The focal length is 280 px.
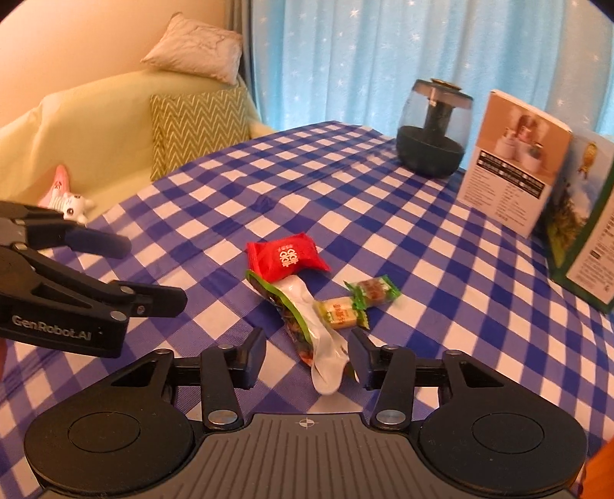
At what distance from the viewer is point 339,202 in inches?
13.58

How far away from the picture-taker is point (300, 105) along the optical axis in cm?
105.6

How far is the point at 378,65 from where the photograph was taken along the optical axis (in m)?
0.696

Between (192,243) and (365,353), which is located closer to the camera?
(365,353)

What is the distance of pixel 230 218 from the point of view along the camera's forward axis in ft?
1.009

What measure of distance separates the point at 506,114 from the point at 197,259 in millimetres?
428

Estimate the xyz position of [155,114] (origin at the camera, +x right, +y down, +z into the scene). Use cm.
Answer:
(-60.1, -60.9, 92.4)

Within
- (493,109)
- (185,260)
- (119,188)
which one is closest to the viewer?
(185,260)

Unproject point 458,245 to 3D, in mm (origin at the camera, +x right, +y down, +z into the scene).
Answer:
(180, -24, 304)

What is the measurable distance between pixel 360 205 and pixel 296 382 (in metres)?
0.234

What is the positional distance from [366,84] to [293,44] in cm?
41.1

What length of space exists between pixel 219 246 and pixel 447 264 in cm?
23.5

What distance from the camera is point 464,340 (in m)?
0.211

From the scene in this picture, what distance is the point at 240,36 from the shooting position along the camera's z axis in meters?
1.030

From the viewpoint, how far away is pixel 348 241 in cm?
29.1

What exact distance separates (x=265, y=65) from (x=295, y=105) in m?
0.280

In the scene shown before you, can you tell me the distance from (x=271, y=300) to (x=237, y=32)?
1.490m

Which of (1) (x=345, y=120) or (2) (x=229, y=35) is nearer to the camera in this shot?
(1) (x=345, y=120)

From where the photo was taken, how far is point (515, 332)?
21.5 centimetres

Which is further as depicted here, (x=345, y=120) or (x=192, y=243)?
(x=345, y=120)

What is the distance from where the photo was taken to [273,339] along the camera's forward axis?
206 millimetres

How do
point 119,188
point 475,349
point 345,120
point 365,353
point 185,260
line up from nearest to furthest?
point 365,353
point 475,349
point 185,260
point 345,120
point 119,188

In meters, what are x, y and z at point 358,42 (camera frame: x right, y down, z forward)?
(0.166, -0.694, 0.682)
